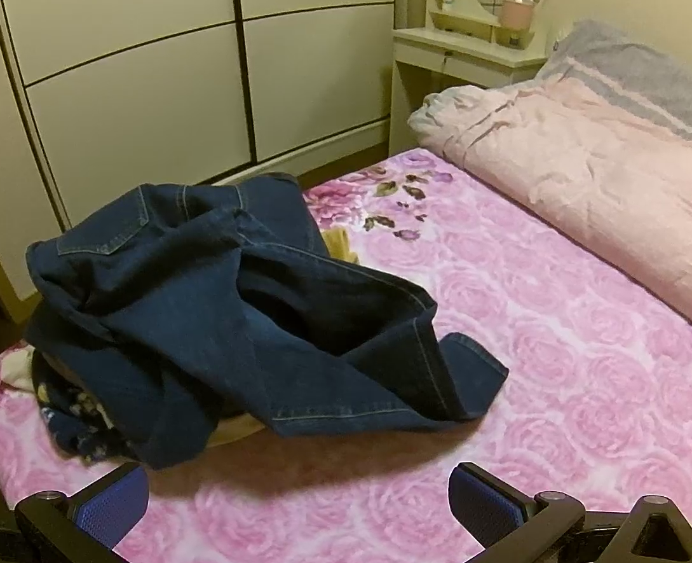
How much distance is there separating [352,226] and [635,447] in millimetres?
647

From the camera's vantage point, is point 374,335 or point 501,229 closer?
point 374,335

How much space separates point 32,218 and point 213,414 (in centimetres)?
131.8

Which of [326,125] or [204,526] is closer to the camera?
[204,526]

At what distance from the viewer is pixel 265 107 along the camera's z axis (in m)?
1.89

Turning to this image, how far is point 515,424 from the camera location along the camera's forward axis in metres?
0.61

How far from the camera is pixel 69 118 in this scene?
133.4 cm

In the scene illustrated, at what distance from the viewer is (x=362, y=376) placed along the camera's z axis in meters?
0.53

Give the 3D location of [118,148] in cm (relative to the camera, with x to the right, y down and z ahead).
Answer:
(-79.4, -50.3, 152.6)

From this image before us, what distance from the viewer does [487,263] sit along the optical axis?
0.88 m

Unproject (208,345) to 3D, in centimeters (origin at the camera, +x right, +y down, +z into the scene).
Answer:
(-13.2, 6.0, 44.3)

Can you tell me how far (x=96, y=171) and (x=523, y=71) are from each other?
5.444 feet

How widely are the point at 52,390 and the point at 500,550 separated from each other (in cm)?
64.2

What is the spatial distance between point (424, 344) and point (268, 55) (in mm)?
1640

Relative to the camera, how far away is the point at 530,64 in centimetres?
171.8

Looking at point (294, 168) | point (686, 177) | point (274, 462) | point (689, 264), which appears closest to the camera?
point (274, 462)

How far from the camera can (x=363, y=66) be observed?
7.008 ft

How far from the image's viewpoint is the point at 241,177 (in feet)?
6.37

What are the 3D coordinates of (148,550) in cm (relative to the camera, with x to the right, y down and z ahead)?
(-21.8, 29.6, 43.4)

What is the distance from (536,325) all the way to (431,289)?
0.19 m

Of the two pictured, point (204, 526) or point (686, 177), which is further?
point (686, 177)

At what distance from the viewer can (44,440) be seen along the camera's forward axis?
52.7 centimetres

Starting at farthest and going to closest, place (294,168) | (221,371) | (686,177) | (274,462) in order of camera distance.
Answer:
(294,168) → (686,177) → (274,462) → (221,371)
